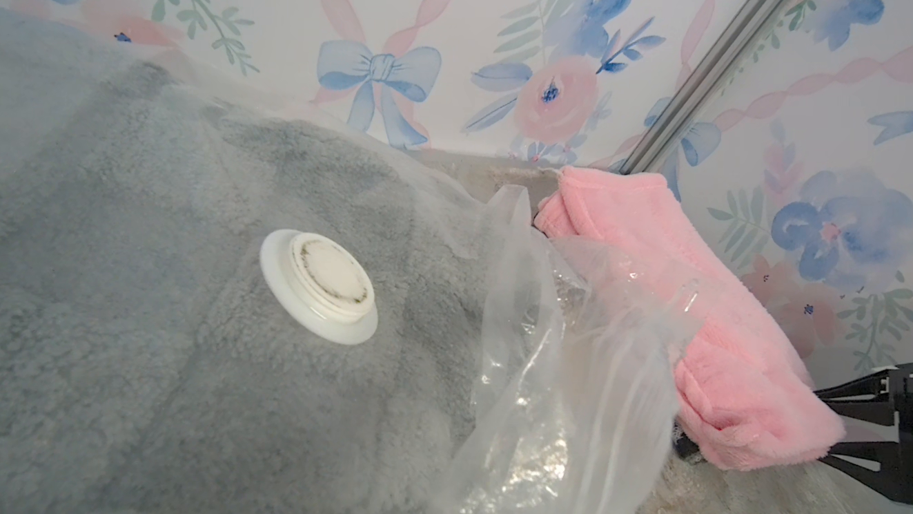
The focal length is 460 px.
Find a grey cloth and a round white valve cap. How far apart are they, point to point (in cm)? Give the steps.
Grey cloth: at (110, 485), depth ≈ 12.3 cm
Round white valve cap: at (317, 278), depth ≈ 19.1 cm
Difference in the image plane ≈ 6.6 cm
Depth difference = 19.1 - 12.3 = 6.8 cm
Distance = sqrt(difference in the image plane^2 + depth difference^2) = sqrt(6.6^2 + 6.8^2) = 9.5 cm
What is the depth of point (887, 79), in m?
0.551
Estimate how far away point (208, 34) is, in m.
0.418
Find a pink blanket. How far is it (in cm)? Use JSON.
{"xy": [753, 416], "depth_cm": 40.0}
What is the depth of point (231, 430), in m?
0.145
